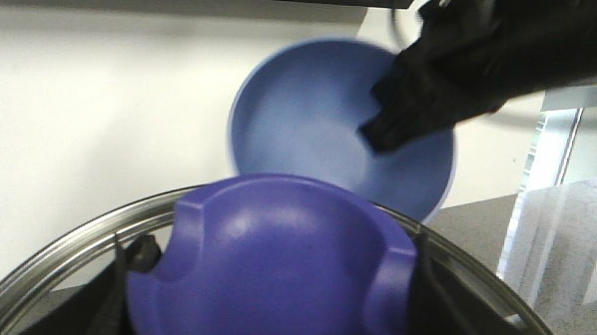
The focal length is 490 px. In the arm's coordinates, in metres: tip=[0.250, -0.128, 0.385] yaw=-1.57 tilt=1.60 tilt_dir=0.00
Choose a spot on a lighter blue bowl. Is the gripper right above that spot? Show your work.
Lighter blue bowl: pixel (300, 108)
Spot straight below the gripper: (276, 273)
Offset right in the picture ≈ 0.023 m
Offset up in the picture ≈ 0.240 m
Picture right, in the arm's axes = (cos(yaw), sin(yaw)) = (cos(-1.57), sin(-1.57)) = (0.001, -1.000)
Picture up, in the arm's axes = (-sin(yaw), cos(yaw)) = (1.000, 0.001)
Move = offset right * picture right + offset up * picture up = 0.023 * (0.001, -1.000) + 0.240 * (1.000, 0.001) = (0.240, -0.023) m
Goal = tip + move = (0.250, -0.128) + (0.240, -0.023) = (0.490, -0.151) m
Distance to move = sqrt(0.240^2 + (-0.023)^2) = 0.241 m
Lined up (within 0.02 m)? 0.241 >= 0.02, so no
